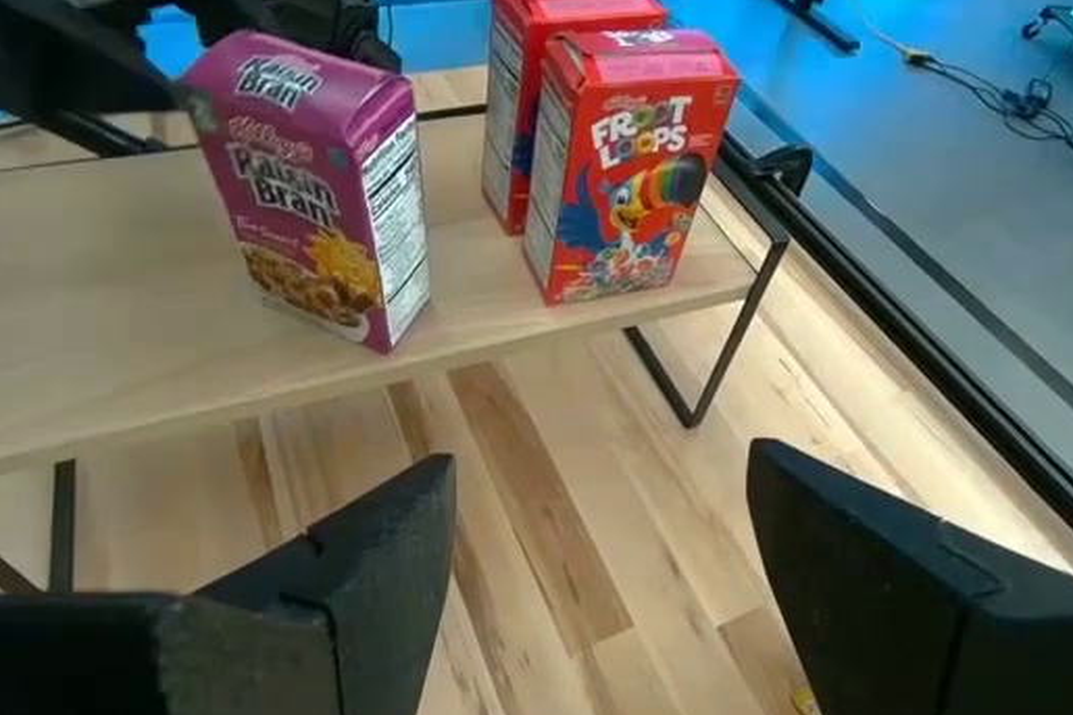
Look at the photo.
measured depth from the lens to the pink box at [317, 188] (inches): 9.8
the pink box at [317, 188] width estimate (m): 0.085
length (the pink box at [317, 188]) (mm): 134
